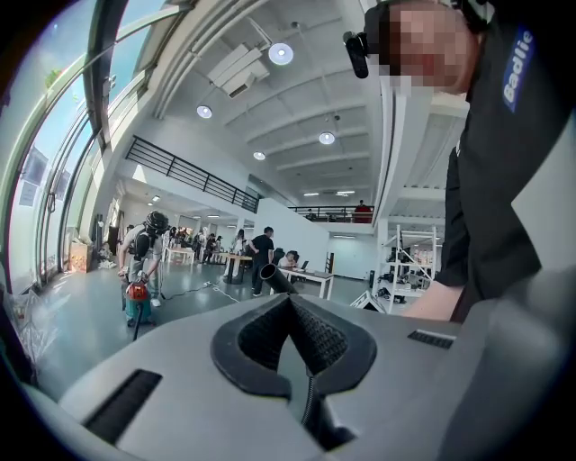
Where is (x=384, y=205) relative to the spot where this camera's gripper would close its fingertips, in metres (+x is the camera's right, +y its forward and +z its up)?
(2.117, 2.428, 0.569)

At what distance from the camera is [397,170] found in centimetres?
143.7

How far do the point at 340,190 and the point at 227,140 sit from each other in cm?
766.2

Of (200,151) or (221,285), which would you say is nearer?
(221,285)

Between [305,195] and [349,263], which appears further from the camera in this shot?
[305,195]

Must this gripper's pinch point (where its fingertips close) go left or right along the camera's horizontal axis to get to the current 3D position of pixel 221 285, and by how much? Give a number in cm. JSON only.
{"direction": "left", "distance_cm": 160.9}

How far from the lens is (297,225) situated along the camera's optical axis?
5663 millimetres

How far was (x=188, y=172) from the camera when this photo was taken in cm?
416.8

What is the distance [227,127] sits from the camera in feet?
16.593

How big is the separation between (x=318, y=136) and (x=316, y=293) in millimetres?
6156

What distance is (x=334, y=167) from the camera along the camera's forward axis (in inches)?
270.40

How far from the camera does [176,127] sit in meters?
3.354

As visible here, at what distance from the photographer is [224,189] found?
562.1 centimetres

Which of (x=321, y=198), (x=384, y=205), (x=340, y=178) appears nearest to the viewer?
(x=384, y=205)

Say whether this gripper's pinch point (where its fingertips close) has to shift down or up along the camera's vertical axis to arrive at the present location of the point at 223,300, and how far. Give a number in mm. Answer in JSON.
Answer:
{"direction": "down", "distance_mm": 1298}

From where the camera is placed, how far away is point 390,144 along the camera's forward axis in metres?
1.337

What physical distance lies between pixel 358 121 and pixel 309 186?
219.82 inches

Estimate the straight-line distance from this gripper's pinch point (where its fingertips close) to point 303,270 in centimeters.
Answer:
290.3

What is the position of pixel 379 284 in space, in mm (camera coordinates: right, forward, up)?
(2443, 3015, -1466)

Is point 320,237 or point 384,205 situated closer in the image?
point 384,205

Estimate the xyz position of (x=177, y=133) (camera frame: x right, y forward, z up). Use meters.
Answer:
(-3.921, 3.465, 3.459)

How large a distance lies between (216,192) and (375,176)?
24.909 feet

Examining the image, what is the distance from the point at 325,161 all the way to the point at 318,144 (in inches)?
45.25

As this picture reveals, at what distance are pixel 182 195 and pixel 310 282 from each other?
564.3 cm

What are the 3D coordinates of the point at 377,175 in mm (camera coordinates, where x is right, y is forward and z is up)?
(4530, 5743, 2716)

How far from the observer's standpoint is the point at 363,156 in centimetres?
558.0

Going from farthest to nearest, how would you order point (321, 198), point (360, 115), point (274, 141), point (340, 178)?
point (321, 198)
point (340, 178)
point (274, 141)
point (360, 115)
